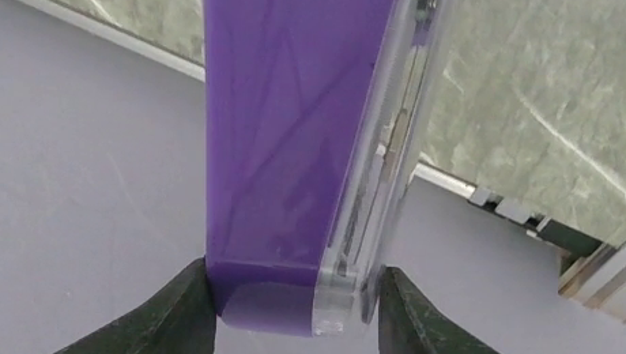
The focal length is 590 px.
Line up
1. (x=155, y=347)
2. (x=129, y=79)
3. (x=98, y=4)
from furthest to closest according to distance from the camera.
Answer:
1. (x=129, y=79)
2. (x=98, y=4)
3. (x=155, y=347)

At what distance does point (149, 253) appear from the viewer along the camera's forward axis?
31.1cm

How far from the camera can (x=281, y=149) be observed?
0.14 meters

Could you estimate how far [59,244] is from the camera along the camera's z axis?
0.988 ft

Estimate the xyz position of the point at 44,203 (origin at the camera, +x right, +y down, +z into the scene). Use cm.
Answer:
(-14.3, 1.4, 31.5)

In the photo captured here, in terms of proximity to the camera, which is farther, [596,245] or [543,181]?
[596,245]

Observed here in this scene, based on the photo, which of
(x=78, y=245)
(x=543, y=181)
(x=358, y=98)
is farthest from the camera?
(x=543, y=181)

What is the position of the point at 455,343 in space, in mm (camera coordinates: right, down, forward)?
(23, 27, 93)

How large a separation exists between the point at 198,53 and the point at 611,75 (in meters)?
0.23

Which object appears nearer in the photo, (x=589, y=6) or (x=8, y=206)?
(x=589, y=6)

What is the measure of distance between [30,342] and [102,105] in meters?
0.16

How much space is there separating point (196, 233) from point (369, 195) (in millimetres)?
207

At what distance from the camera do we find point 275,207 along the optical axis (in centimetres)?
13.5

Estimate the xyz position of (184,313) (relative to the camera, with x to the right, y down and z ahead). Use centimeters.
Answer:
(-2.4, 2.5, 10.8)

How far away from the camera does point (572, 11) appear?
275 mm

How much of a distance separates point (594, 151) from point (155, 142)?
254mm

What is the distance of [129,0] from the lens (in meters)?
0.35

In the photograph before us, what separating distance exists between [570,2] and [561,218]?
5.29 inches

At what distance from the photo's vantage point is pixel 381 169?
14.0cm

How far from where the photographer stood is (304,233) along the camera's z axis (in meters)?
0.13

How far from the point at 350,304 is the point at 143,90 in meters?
0.29

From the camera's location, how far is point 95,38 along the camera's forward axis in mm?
406

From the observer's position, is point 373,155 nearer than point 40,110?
Yes
